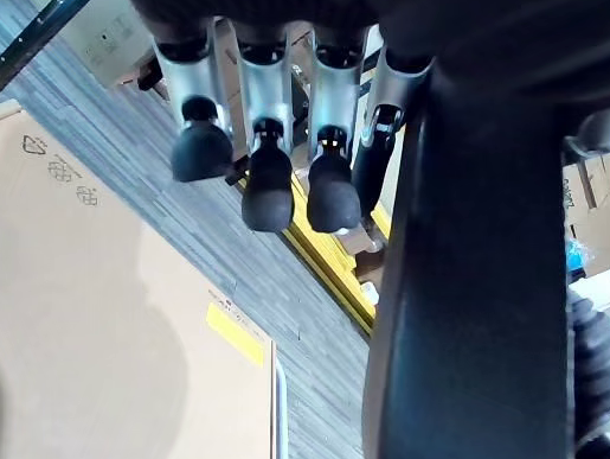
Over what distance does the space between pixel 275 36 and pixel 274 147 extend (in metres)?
0.04

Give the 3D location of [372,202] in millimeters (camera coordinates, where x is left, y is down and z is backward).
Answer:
(-25, -10, -133)

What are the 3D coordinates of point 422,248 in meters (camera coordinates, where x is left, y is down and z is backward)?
(-0.027, 0.004, -0.086)

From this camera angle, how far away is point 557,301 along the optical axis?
0.10 meters

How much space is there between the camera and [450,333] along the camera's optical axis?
60 mm

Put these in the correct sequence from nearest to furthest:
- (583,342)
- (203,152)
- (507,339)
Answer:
(507,339)
(203,152)
(583,342)

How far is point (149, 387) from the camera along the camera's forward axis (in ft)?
1.01

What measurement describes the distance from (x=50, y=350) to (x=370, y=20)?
29.4 cm

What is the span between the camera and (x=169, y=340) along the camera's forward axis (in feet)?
1.18

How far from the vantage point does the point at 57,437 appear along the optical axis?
229mm

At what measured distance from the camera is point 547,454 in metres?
0.07

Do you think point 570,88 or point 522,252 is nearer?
point 570,88

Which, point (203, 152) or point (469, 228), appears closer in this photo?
point (469, 228)

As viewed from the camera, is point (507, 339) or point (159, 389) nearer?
point (507, 339)

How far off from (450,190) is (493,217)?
0.037ft

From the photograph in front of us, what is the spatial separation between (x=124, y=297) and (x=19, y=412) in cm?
12.9

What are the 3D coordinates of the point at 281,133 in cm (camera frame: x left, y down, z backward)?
(0.8, -3.2, -12.4)

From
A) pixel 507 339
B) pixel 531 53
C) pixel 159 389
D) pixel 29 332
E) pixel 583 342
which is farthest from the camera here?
pixel 159 389

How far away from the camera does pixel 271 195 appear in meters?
0.12

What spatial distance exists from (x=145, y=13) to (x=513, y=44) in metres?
0.07

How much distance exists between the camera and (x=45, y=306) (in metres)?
0.27

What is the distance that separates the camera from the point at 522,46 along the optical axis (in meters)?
0.06

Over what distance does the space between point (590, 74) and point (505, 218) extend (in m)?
0.03
